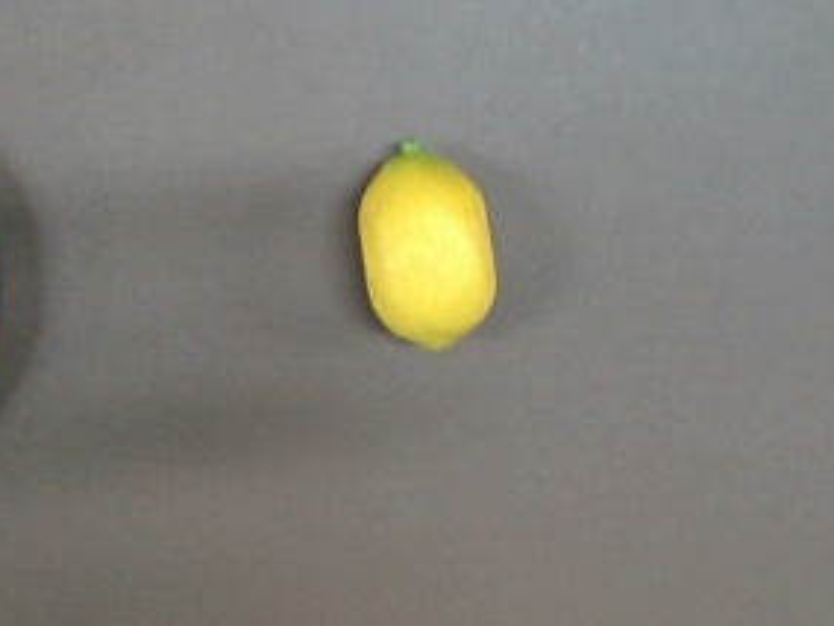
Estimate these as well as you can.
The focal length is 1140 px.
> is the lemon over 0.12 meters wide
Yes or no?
no
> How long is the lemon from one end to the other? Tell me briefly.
Best guess, 0.094 meters.
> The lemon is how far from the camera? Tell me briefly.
Its depth is about 0.486 meters.
